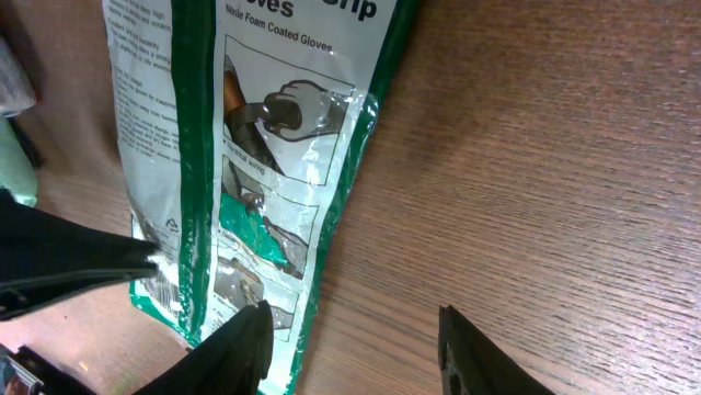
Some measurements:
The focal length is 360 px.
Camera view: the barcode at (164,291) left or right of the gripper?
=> Left.
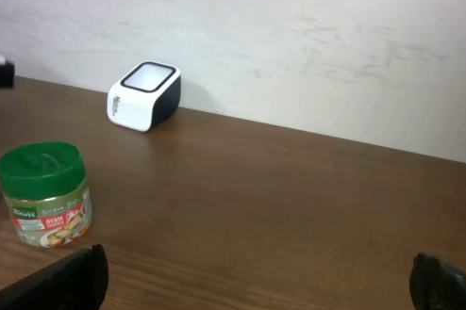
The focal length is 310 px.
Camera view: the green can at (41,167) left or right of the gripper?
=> Left.
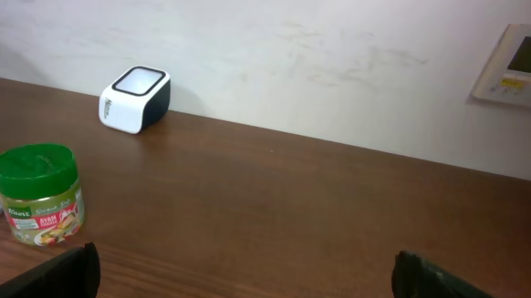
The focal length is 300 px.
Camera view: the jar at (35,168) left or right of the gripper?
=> Left.
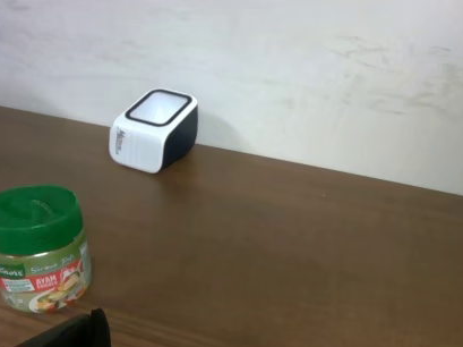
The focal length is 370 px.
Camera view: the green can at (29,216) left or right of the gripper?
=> Left.
